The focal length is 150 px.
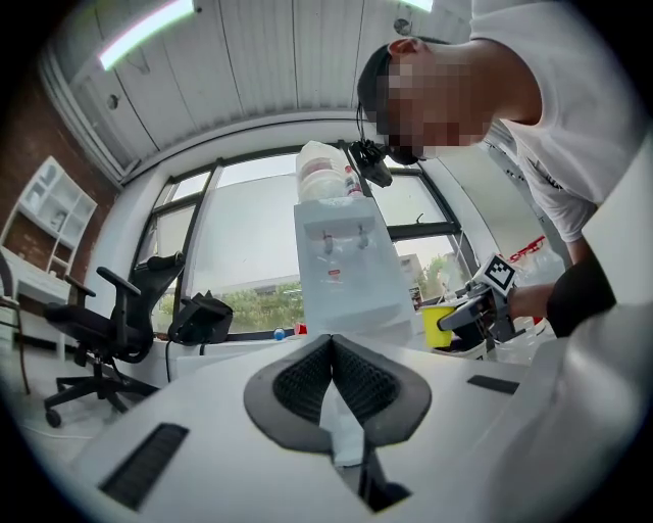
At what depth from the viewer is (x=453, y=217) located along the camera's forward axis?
4.285 ft

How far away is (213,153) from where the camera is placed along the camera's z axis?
1516 millimetres

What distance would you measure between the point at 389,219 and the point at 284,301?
1.11 metres

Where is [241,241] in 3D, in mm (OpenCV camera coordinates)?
(-735, -161, 1209)

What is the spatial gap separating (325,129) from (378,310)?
218.1 centimetres

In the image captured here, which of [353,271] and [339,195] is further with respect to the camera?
[339,195]

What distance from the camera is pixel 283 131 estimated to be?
1.53m

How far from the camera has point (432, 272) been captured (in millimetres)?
1165

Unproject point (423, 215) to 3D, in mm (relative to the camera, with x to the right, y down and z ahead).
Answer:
(953, -449, 1345)

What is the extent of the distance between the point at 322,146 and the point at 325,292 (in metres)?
0.75

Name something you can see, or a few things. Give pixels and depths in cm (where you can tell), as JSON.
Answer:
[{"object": "dispenser", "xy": [341, 271], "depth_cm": 44.9}, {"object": "office chair", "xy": [112, 326]}, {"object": "cup", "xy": [432, 329]}]

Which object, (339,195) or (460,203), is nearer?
(339,195)

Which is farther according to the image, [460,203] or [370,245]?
[460,203]

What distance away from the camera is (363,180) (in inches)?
56.92

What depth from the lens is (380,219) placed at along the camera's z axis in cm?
49.9

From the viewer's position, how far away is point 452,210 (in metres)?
1.32

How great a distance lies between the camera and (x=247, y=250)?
1.18 metres

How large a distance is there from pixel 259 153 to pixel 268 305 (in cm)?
192.7
